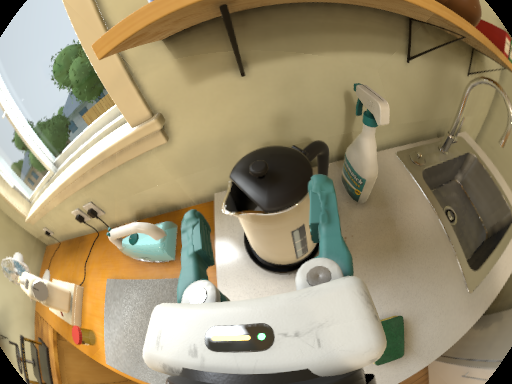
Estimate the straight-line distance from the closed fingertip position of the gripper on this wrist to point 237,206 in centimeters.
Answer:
16.7

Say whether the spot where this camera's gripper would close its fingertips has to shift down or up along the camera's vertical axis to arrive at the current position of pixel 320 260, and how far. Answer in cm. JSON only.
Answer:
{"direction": "down", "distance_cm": 1.8}

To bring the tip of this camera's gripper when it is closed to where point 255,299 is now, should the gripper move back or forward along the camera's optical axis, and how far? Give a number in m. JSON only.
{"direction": "back", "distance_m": 0.077}

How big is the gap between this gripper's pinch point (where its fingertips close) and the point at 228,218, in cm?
36.6

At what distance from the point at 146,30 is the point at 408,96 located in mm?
613

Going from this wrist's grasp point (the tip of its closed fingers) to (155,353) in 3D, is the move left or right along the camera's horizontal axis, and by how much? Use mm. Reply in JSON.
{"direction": "left", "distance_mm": 30}

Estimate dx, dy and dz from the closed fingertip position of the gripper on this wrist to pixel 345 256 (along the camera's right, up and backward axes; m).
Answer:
(0.036, -0.017, 0.060)

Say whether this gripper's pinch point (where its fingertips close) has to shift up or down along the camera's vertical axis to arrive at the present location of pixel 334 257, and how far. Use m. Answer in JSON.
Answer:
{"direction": "down", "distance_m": 0.017}

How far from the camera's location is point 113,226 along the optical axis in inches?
25.01

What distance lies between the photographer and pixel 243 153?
1.496ft

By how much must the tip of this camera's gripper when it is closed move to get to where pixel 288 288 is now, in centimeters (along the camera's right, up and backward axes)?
(6.8, -19.3, -21.3)

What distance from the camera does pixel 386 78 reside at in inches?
12.02

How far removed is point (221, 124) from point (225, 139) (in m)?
0.04

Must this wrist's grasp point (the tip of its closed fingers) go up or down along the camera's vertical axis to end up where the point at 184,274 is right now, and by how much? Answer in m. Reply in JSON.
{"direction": "down", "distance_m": 0.033}

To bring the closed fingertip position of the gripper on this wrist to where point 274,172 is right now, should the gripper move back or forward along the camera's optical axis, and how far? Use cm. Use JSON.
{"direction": "forward", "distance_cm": 10.9}

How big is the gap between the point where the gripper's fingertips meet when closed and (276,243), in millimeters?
165

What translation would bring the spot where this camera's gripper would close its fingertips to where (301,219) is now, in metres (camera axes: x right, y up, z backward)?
(0.062, -0.028, -0.115)

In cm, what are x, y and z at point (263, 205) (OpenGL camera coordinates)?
(0.9, -1.6, -21.2)

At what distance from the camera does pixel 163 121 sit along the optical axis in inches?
13.10

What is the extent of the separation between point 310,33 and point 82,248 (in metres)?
1.22
